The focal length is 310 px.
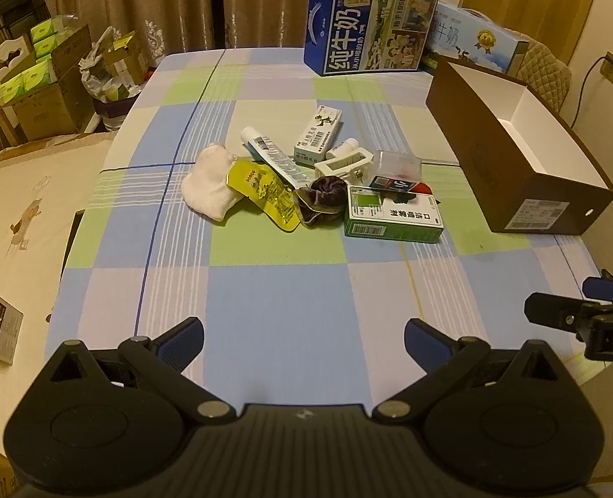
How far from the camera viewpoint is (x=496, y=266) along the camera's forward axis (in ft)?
1.128

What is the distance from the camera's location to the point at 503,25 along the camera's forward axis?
1.886 ft

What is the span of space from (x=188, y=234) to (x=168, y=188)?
0.090 metres

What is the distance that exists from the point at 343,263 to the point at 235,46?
5.034ft

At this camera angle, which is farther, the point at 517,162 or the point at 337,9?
the point at 337,9

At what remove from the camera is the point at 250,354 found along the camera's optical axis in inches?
10.46

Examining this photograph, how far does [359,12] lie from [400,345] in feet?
1.943

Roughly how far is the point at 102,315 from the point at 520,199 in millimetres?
505

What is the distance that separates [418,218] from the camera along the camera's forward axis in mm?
338

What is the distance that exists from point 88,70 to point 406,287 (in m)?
1.229

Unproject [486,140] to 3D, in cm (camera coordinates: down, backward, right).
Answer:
(-15.6, -37.2, 26.1)

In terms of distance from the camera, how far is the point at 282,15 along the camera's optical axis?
1231 mm

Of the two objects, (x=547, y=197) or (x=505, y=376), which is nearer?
(x=505, y=376)

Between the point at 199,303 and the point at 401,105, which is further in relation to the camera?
the point at 401,105

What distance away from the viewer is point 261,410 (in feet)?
0.197

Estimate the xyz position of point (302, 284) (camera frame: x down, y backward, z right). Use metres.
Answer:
(0.036, -0.313, -0.004)

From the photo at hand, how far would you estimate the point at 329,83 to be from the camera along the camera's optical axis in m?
0.567

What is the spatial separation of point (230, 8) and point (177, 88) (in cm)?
108.4

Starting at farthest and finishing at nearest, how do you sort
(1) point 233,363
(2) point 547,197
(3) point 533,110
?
(3) point 533,110 > (2) point 547,197 > (1) point 233,363

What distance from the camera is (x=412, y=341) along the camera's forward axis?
5.13 inches

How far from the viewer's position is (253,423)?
0.184 ft

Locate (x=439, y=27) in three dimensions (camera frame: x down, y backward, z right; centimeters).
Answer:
(-53.7, -55.4, 32.4)

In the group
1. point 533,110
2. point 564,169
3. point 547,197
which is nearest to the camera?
point 547,197
